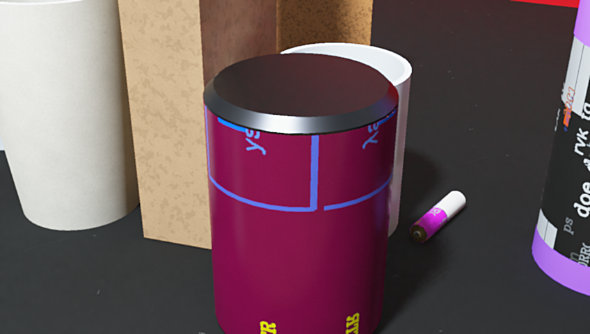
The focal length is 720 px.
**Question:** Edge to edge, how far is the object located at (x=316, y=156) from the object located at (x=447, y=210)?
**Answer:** 0.044 m.

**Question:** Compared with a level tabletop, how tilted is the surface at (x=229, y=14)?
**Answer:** 90°.

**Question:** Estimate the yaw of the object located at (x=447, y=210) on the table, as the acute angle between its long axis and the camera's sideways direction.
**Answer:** 52°.

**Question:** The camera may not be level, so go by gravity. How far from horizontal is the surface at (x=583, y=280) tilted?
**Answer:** 90°.

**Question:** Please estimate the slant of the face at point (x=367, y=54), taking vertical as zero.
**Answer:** 0°.

